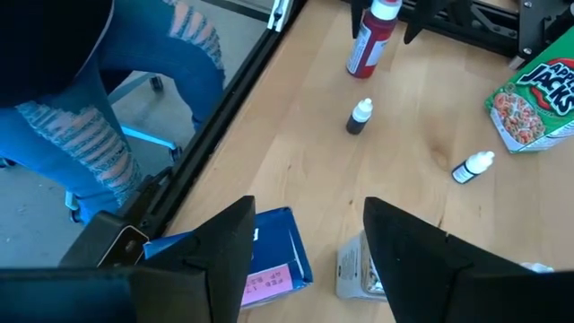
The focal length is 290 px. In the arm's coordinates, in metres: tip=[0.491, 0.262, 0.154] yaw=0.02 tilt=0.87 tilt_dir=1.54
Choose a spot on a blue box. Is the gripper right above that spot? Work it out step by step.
Blue box: pixel (280, 276)
Where the gripper would land: (302, 236)
Gap right in the picture: about -0.010 m
Gap up in the picture: about -0.019 m
Picture right, in the arm's axes = (cos(yaw), sin(yaw)) = (cos(0.02), sin(0.02)) = (1.000, 0.020)
Picture up, in the arm's axes = (-sin(yaw), cos(yaw)) = (-0.020, 1.000)
Move = gap right * picture right + gap up * picture up = -0.010 * (1.000, 0.020) + (-0.019) * (-0.020, 1.000) = (-0.010, -0.019) m
New position = tip + move = (0.491, 0.262) + (-0.010, -0.019) = (0.481, 0.243) m
Length of the move = sqrt((-0.010)^2 + (-0.019)^2) = 0.021 m
Lined up (within 0.02 m)? 0.021 >= 0.02, so no
